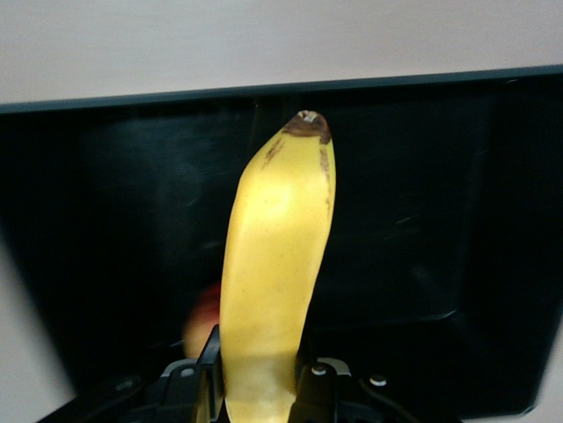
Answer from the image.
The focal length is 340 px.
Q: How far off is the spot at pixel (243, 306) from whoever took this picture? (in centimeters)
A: 12.3
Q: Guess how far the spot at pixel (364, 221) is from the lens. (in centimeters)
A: 28.6
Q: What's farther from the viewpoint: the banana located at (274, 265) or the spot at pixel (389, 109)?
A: spot at pixel (389, 109)
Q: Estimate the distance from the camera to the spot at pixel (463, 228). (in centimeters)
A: 29.3
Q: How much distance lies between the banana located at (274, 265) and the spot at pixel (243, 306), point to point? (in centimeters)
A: 2.0
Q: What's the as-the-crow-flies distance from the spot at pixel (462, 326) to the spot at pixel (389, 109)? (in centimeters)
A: 21.4
